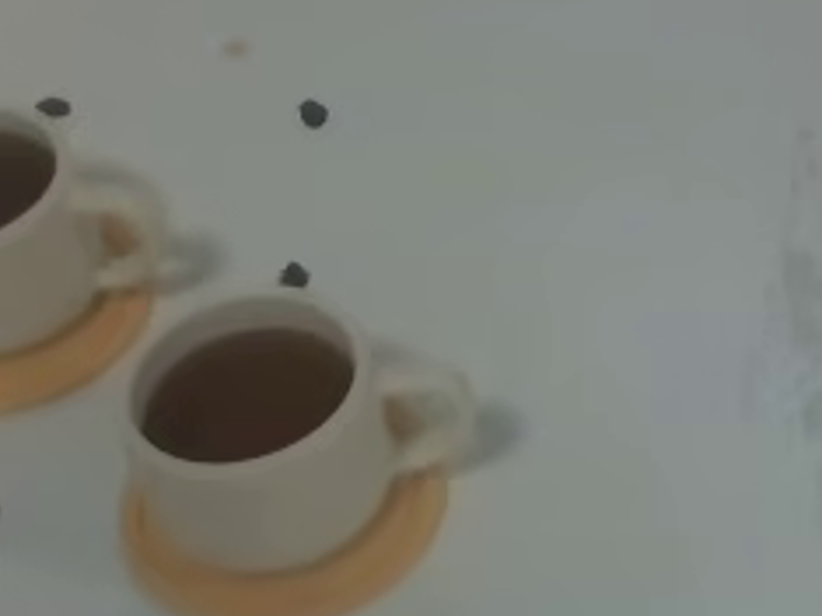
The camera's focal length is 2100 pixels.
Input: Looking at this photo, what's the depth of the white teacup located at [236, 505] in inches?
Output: approx. 17.0 inches
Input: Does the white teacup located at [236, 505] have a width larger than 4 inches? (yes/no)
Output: no
